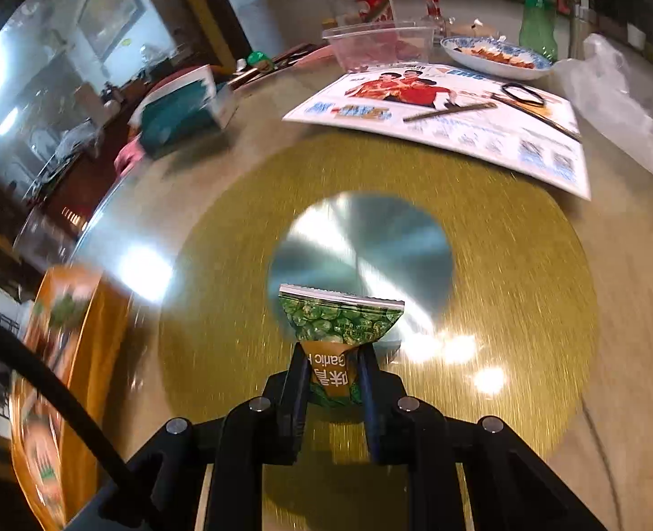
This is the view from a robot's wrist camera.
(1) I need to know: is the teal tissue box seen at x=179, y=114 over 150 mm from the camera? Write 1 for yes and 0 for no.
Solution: 1
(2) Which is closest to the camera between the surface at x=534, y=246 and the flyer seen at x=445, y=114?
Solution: the surface at x=534, y=246
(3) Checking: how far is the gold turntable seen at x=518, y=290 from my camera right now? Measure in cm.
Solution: 13.3 cm
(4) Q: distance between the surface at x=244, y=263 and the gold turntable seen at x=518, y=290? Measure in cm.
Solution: 18.3 cm
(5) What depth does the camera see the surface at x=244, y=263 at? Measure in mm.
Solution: 197 mm
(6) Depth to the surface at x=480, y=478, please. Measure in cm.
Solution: 4.8 cm
